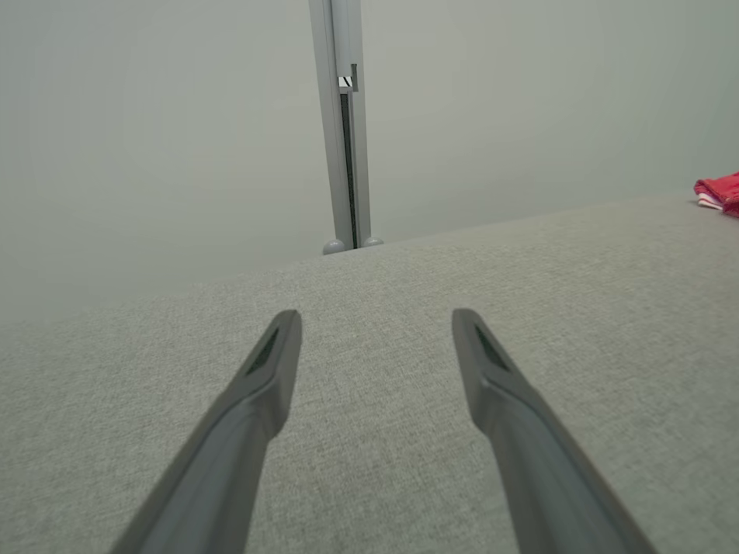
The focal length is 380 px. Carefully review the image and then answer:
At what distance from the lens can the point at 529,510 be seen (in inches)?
2.27

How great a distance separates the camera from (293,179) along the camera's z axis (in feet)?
2.009

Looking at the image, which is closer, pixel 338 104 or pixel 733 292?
pixel 733 292

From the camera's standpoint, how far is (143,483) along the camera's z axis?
0.143m

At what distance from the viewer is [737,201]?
0.341m

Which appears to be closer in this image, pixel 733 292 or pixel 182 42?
pixel 733 292

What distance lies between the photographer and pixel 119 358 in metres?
0.219

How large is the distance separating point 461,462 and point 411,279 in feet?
0.488

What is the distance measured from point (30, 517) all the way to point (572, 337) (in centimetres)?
24.7

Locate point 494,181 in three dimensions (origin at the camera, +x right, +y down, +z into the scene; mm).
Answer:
(229, -176, 698)

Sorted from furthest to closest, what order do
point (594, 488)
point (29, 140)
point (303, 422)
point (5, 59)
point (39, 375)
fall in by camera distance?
point (29, 140), point (5, 59), point (39, 375), point (303, 422), point (594, 488)

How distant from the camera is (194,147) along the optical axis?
0.549 metres

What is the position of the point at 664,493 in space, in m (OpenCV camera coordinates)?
(0.102, 0.075, 0.121)

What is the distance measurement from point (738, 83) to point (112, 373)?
115.6cm

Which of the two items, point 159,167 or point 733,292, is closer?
point 733,292

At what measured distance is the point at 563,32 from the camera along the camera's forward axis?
23.84 inches

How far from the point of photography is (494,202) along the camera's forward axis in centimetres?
71.9

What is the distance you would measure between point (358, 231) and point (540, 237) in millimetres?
396

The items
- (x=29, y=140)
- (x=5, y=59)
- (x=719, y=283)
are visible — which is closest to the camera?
(x=719, y=283)

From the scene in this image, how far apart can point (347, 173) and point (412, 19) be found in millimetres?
236

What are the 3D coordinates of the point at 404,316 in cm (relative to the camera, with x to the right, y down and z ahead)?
(2.1, 2.4, 22.7)

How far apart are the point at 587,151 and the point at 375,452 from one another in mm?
779

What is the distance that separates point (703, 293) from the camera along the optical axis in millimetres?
223
